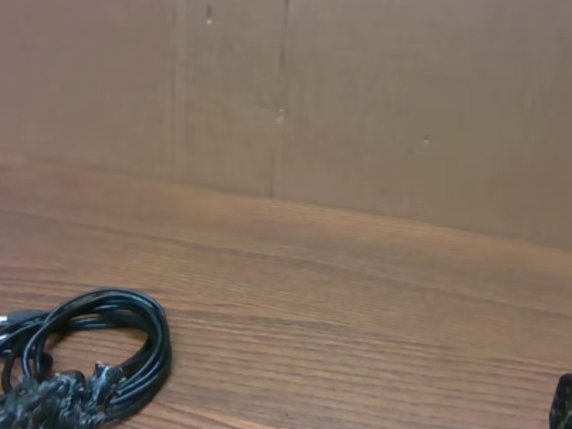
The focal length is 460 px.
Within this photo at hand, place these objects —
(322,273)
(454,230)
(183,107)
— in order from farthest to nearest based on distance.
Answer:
1. (183,107)
2. (454,230)
3. (322,273)

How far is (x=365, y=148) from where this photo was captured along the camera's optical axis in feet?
1.967

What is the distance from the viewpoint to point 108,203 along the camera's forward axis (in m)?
0.600

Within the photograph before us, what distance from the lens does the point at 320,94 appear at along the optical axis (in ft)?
1.934

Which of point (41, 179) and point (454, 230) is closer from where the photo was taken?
point (454, 230)

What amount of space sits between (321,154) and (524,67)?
0.268 metres

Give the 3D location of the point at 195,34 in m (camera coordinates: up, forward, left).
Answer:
(0.228, 0.605, 0.114)

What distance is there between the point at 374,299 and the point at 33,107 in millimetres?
570

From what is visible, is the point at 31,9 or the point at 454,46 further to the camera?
the point at 31,9

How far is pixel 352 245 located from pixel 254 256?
0.389 ft

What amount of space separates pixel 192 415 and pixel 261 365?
0.065m

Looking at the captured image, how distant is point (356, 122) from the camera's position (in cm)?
59.1

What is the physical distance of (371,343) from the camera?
38.4 centimetres

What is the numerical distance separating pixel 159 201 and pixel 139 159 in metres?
0.105

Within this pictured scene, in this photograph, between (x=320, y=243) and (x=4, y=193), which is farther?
(x=4, y=193)

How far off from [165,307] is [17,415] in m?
0.348

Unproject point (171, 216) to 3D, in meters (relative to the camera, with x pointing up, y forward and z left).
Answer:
(-0.003, 0.581, 0.139)

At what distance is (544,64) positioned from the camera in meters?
0.510

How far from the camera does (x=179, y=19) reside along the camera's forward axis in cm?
60.2

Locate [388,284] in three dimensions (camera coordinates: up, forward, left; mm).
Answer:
(-73, 467, -106)

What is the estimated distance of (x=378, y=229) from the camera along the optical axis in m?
0.585

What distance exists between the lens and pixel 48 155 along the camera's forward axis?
28.59 inches

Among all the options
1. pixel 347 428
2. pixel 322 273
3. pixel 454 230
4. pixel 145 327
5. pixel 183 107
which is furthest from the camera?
pixel 183 107
